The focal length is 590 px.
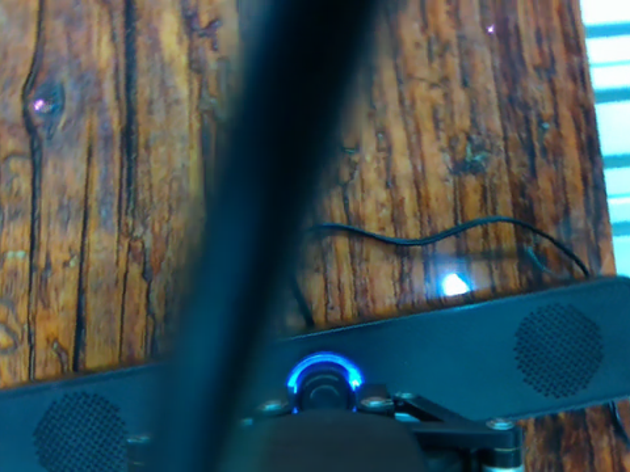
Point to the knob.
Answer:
(323, 380)

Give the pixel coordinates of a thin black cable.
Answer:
(429,239)

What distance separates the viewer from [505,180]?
34.2 centimetres

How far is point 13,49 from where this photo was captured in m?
0.348

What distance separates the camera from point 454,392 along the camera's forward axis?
0.279m

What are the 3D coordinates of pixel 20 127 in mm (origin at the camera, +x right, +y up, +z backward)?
(-168, 62, -344)

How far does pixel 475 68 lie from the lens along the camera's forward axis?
0.349 m

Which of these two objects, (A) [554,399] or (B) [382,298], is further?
(B) [382,298]

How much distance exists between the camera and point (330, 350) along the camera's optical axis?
28.2cm

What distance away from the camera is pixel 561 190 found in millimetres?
342

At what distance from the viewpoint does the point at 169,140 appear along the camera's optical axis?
0.343 metres

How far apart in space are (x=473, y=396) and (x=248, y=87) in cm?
21.0

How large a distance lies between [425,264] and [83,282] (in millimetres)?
193

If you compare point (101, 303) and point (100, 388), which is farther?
point (101, 303)

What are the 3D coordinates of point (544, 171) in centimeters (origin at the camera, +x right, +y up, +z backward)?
(13.3, 3.8, -34.3)

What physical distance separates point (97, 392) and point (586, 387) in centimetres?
23.4

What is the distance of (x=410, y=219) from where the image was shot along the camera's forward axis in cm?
34.0

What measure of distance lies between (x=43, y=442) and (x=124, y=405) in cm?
4.2
